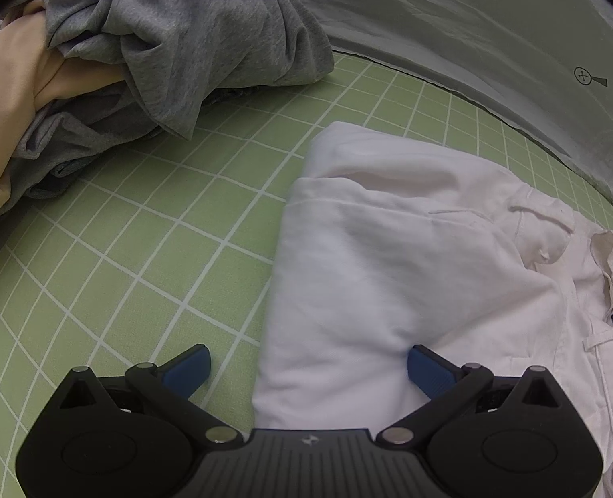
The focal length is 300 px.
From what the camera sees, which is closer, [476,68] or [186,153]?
[186,153]

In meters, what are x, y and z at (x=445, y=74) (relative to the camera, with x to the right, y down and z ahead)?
(0.187, -0.243, 0.323)

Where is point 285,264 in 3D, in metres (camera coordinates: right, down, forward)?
(-0.010, 0.007, 0.132)

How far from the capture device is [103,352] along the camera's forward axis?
14.0 centimetres

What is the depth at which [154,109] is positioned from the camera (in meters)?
0.153

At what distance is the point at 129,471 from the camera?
3.8 centimetres

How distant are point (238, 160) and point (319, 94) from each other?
131mm

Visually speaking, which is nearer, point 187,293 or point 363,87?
point 187,293

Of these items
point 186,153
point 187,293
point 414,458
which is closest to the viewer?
point 414,458

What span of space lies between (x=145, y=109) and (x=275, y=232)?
0.422ft

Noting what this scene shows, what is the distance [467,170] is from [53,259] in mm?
291

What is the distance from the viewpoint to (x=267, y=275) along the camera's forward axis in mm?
174

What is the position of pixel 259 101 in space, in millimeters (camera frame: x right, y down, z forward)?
(-47, -151, 274)

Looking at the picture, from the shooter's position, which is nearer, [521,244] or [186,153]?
[521,244]

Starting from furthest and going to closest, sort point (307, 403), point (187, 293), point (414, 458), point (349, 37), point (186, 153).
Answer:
point (349, 37) > point (186, 153) > point (187, 293) > point (307, 403) > point (414, 458)

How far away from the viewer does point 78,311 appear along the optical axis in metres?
0.151

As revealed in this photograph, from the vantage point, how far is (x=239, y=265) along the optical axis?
0.579ft

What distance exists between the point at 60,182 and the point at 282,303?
0.232 m

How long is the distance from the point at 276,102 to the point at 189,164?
0.115 meters

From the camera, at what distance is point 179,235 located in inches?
7.29

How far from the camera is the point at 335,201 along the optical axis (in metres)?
0.132

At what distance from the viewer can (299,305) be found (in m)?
0.121

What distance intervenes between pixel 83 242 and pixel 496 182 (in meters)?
0.289
